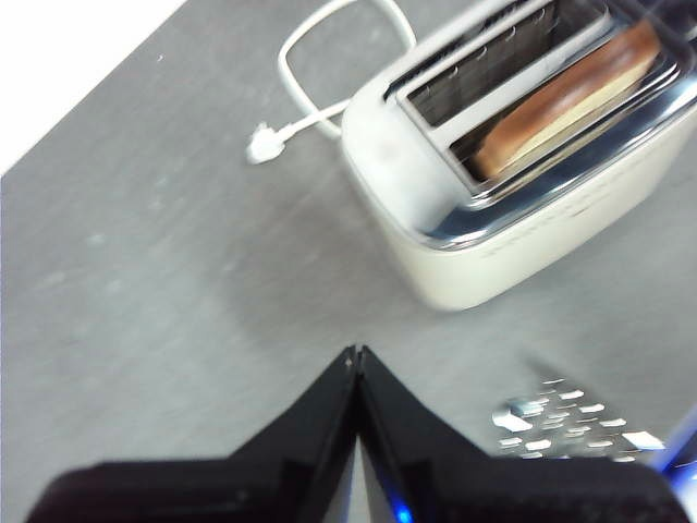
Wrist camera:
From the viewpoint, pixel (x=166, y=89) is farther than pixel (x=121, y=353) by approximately 11.1 centimetres.
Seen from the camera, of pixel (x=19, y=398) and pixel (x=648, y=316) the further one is pixel (x=19, y=398).
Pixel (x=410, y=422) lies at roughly 8.9 centimetres from the camera.
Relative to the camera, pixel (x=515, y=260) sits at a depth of 37.8 centimetres.
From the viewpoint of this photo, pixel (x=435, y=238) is 31.0 centimetres away.
